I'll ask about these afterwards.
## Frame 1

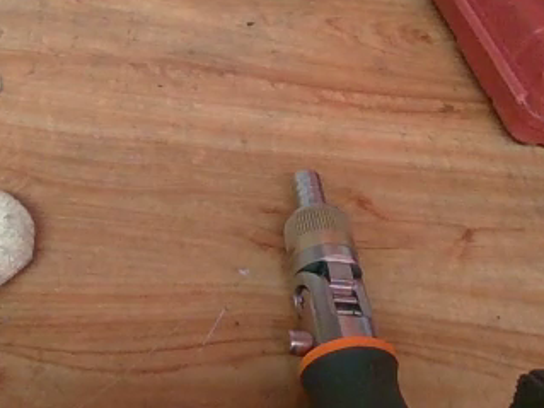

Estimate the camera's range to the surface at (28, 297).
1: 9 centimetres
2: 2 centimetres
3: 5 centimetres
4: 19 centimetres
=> 4
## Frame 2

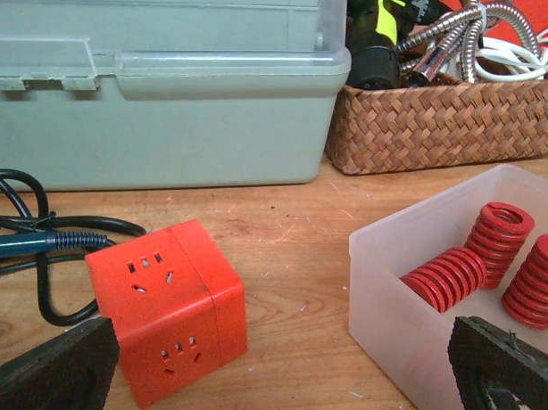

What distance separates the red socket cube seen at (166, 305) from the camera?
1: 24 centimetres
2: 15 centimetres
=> 2
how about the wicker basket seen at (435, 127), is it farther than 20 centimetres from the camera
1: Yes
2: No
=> 1
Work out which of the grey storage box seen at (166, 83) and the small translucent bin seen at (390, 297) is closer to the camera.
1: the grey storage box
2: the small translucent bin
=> 2
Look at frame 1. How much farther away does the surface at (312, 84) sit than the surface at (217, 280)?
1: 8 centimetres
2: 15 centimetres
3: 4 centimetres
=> 1
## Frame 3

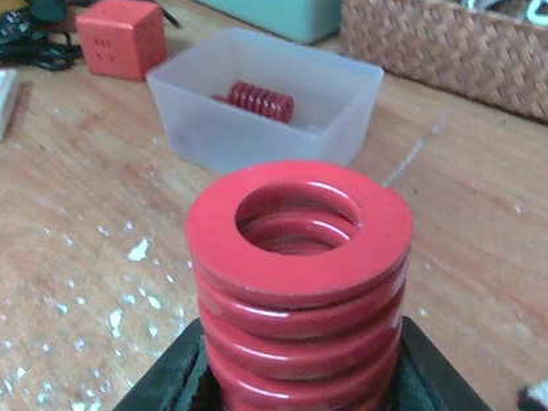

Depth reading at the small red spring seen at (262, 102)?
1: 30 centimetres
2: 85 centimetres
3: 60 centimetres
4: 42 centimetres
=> 4
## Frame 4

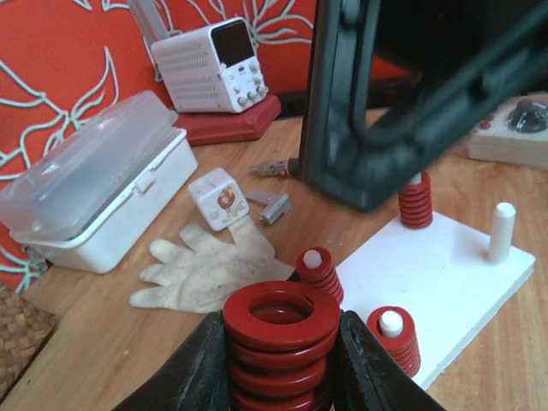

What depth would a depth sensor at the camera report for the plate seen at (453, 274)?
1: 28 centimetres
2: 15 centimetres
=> 1
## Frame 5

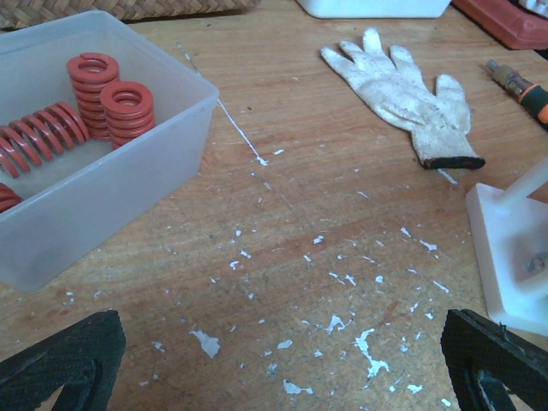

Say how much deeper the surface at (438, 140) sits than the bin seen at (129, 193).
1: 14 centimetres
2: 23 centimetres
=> 1
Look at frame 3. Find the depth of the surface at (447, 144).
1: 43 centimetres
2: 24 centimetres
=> 1
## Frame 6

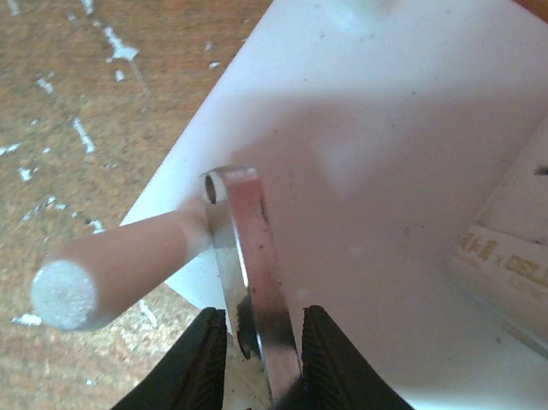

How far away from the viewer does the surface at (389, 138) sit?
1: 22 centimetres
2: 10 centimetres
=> 2
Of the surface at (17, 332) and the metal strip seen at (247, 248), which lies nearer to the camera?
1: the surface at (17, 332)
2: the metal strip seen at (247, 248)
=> 2
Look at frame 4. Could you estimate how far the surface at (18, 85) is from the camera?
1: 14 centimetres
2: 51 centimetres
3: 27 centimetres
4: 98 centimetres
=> 2
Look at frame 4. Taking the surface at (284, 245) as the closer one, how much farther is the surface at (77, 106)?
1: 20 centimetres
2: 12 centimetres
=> 1
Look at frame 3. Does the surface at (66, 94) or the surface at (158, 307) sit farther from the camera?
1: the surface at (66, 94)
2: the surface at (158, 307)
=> 1
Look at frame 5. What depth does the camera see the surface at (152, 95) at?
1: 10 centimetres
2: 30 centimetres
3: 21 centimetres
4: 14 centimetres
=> 3
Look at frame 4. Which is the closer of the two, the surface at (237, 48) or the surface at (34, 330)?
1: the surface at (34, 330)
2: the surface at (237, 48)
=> 1
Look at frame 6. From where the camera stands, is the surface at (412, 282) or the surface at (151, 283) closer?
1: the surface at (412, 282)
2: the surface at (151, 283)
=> 2
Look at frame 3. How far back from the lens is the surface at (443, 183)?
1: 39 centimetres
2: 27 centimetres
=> 1
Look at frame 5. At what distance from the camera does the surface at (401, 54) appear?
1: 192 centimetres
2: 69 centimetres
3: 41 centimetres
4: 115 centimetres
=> 3
